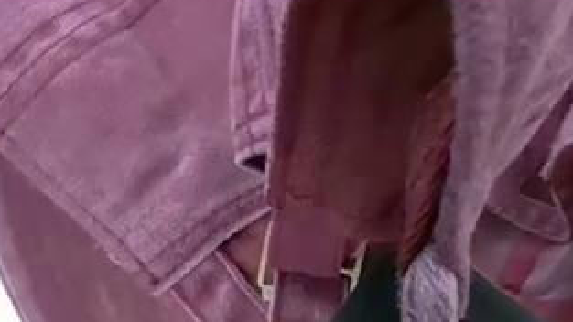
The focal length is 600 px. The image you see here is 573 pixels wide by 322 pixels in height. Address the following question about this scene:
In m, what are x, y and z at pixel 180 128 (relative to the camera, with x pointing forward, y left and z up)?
(0.171, 0.029, 0.009)

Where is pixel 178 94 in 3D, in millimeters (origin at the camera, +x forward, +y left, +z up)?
(173, 29, 19)

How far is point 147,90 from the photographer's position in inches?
6.84

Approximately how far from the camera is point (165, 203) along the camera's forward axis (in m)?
0.167

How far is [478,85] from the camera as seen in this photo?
6.6 cm

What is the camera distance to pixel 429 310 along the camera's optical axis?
0.068 metres

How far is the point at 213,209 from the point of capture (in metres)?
0.165

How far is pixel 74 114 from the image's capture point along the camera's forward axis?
0.171 meters

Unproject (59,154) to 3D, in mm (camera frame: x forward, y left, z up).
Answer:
(170, 60, 2)

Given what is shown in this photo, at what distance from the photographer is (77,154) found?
170mm

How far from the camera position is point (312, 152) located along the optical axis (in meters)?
0.110

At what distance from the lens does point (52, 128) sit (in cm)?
17.1
